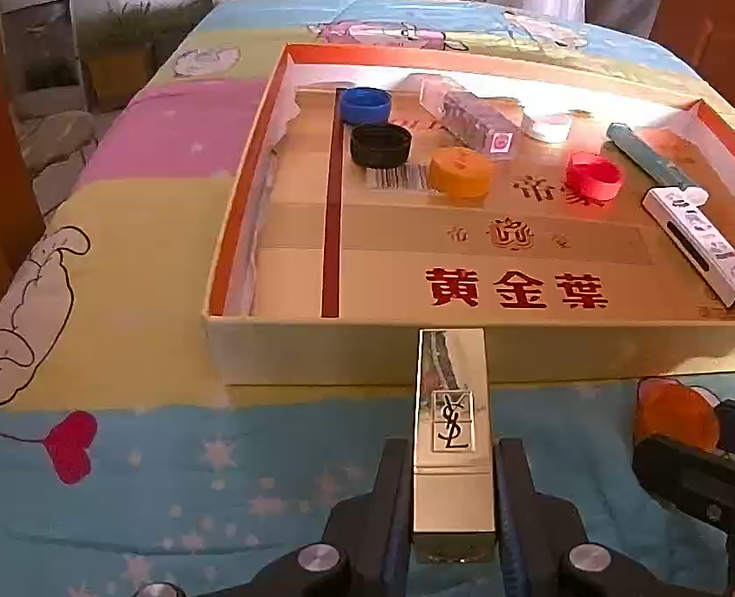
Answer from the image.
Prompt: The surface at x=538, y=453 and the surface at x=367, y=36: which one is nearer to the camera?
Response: The surface at x=538, y=453.

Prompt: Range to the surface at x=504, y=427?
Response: 16.6 cm.

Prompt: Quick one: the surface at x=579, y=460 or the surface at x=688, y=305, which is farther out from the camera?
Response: The surface at x=688, y=305.

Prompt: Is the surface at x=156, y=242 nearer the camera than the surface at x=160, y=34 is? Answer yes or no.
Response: Yes.

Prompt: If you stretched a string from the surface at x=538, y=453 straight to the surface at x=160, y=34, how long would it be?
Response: 186.9 cm.

